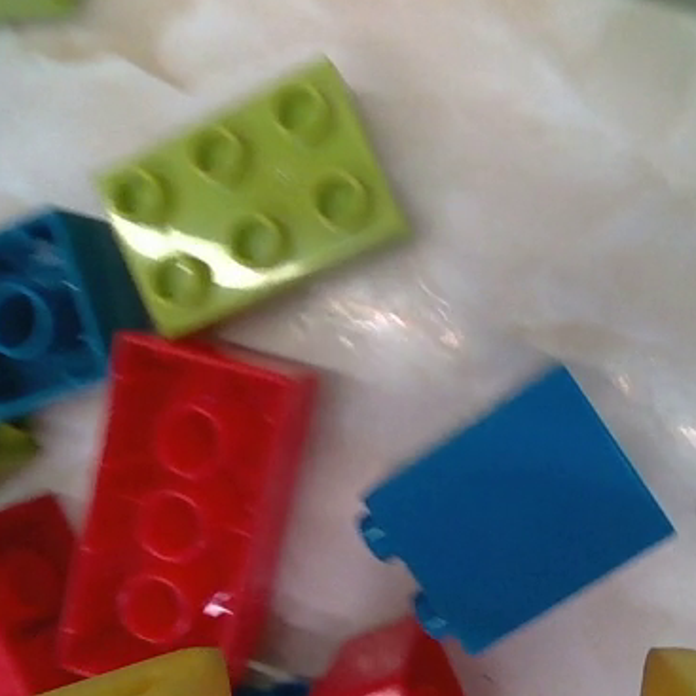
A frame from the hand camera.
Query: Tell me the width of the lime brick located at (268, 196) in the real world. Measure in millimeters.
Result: 31 mm.
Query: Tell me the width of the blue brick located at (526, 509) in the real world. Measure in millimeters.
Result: 38 mm.
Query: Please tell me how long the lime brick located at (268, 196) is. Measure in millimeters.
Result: 47 mm.
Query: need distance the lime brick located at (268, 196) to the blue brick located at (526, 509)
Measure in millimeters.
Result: 68 mm.
